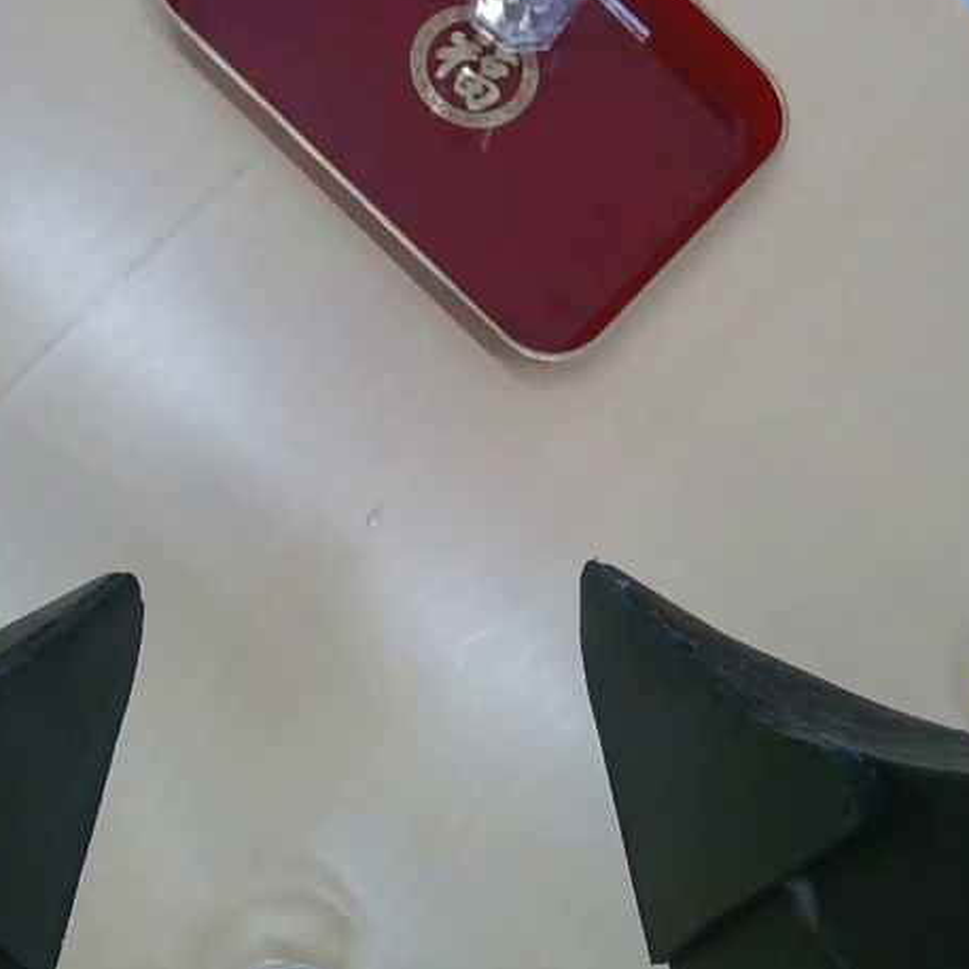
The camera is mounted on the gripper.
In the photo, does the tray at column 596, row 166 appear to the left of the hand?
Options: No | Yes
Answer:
No
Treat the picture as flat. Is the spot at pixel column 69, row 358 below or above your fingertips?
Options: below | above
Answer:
above
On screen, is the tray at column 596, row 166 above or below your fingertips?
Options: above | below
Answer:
above
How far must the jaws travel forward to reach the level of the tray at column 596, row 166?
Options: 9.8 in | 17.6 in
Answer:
9.8 in
